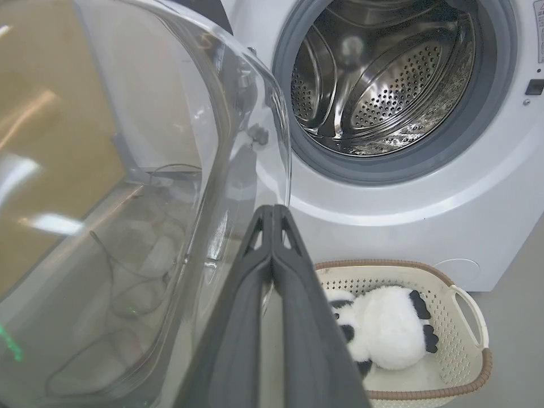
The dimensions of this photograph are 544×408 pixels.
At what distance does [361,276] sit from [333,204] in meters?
0.171

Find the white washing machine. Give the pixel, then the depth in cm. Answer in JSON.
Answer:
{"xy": [428, 226], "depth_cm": 50.9}

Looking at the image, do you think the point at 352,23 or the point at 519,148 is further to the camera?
the point at 352,23

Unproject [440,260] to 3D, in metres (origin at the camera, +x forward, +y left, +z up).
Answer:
(0.561, -0.344, -0.116)

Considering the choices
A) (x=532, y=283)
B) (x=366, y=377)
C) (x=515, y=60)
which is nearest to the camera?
(x=515, y=60)

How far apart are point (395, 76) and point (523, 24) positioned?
382mm

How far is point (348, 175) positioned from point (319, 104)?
1.224 feet

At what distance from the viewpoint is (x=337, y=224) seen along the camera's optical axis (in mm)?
530

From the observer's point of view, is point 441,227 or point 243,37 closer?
point 243,37

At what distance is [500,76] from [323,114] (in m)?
0.477

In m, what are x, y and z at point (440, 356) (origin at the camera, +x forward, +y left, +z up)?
(0.485, -0.299, -0.273)

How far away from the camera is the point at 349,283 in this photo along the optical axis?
22.79 inches

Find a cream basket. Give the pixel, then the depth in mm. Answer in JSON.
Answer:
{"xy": [462, 363], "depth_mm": 433}

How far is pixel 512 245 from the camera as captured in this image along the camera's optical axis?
51.7 centimetres

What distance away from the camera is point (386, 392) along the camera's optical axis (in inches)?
14.70

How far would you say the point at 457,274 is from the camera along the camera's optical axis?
0.581 meters

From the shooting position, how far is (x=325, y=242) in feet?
1.852

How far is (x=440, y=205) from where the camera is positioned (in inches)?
19.25

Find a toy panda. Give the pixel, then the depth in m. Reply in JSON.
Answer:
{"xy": [388, 334], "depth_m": 0.477}

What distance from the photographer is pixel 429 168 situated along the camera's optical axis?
458 millimetres
